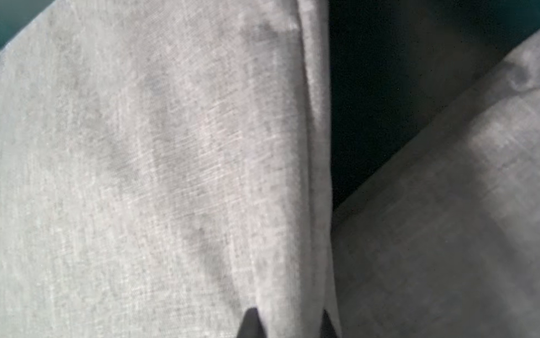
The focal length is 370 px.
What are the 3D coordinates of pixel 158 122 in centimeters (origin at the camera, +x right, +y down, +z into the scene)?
(-3.6, -1.5, 11.9)

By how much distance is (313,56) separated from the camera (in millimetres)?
92

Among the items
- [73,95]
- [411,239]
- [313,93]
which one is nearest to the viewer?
[313,93]

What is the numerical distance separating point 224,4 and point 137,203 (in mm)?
67

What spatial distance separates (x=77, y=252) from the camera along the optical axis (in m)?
0.146

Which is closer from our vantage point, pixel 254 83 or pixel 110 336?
pixel 254 83

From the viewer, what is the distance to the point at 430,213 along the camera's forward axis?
113 millimetres

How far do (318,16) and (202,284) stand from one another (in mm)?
79

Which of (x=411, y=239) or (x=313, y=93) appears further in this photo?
(x=411, y=239)

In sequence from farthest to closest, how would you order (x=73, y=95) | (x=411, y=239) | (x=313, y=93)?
1. (x=73, y=95)
2. (x=411, y=239)
3. (x=313, y=93)

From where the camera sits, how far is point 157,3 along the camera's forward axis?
0.385ft

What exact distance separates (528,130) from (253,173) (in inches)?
2.84

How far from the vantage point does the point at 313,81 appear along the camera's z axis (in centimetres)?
9.2

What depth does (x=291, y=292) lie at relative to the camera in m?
0.088

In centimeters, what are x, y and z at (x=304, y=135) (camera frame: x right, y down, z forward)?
(0.9, -0.8, 9.3)

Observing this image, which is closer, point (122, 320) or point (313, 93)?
point (313, 93)

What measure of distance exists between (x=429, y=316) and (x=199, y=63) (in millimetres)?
98

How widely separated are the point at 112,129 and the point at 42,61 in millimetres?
67

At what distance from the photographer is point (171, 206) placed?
119mm

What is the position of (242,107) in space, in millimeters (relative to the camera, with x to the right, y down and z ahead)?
(-7, -16, 99)

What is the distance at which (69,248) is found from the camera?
0.149 metres

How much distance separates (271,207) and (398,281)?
5.4 cm

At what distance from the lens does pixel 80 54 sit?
14.6 centimetres
